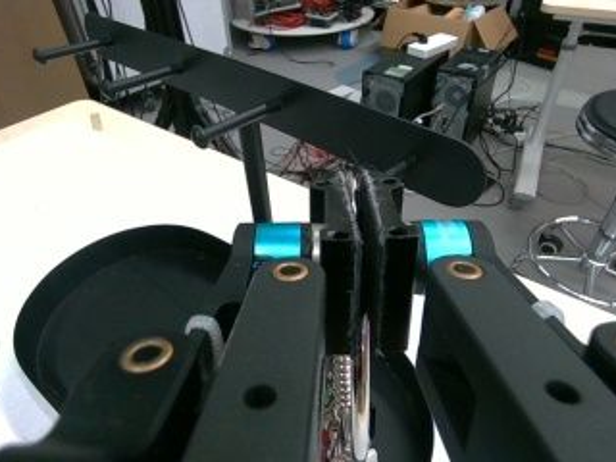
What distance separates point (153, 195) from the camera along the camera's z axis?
44.0 cm

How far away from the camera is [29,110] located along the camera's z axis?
5.518 feet

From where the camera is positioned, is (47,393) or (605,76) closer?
(47,393)

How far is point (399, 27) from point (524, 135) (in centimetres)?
103.2

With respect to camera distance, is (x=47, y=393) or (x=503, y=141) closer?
(x=47, y=393)

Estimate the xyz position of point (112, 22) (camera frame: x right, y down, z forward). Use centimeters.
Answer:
(-10.8, -11.6, 23.4)

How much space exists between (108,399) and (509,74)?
268.8 cm

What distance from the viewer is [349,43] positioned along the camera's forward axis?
268.1 cm

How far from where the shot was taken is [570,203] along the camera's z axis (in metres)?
1.413

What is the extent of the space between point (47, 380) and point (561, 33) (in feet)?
9.180

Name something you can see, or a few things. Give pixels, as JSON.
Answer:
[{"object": "metal ring", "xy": [359, 399]}]

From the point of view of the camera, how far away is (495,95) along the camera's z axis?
2.081m

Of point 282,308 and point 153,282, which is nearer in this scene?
point 282,308

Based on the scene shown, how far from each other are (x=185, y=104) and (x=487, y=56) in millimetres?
1122

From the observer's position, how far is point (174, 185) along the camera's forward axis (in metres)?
0.453

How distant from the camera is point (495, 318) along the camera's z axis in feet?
0.204

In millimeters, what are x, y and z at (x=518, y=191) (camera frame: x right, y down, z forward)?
(704, -132, 1374)

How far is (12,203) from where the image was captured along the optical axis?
1.437 ft
